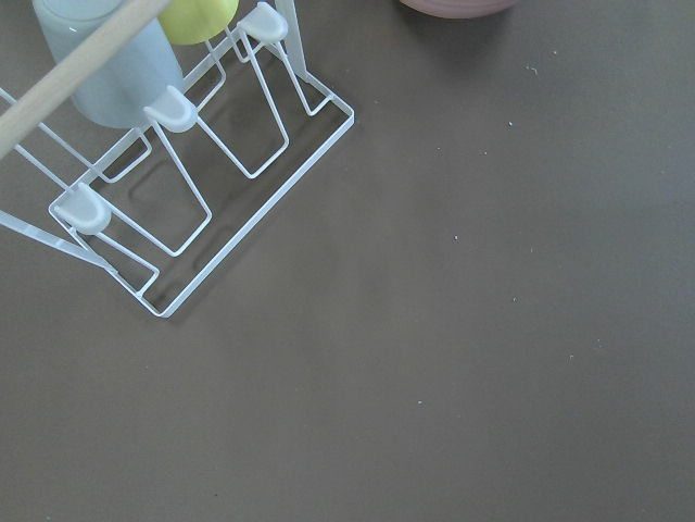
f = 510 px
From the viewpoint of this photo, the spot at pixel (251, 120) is 0.428 m away.
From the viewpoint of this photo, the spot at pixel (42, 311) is 0.398 m away.
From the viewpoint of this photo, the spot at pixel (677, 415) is 0.376 m away.
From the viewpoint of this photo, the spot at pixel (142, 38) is 0.299 m away.
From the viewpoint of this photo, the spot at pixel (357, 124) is 0.427 m away.
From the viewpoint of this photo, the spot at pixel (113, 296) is 0.400 m away.
